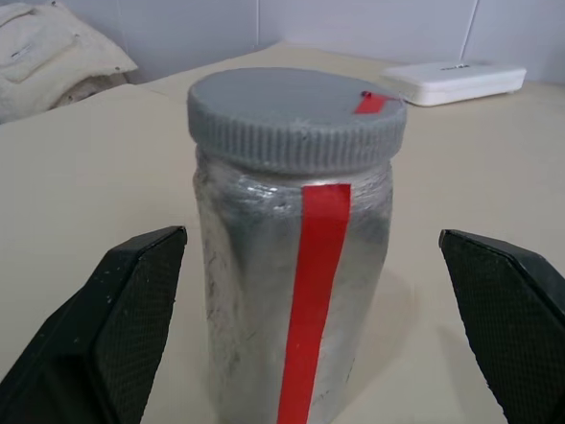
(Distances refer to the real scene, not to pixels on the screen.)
How far is it from pixel x=266, y=351 over to pixel x=355, y=403?
Answer: Best guess: 6.2 centimetres.
Distance from camera: which is greater, pixel x=206, y=181 or pixel x=452, y=53?
Answer: Pixel x=452, y=53, by depth.
Give me the depth of pixel x=489, y=293.
Answer: Looks like 7.8 centimetres.
What distance is pixel x=266, y=351 from the camera at?
Answer: 9.4 centimetres or so.
What depth does the camera see pixel x=540, y=299 at?
Answer: Somewhere near 6.4 centimetres.
How much further from the lens than pixel x=179, y=261 is pixel x=355, y=403?
Answer: 3.6 centimetres farther.
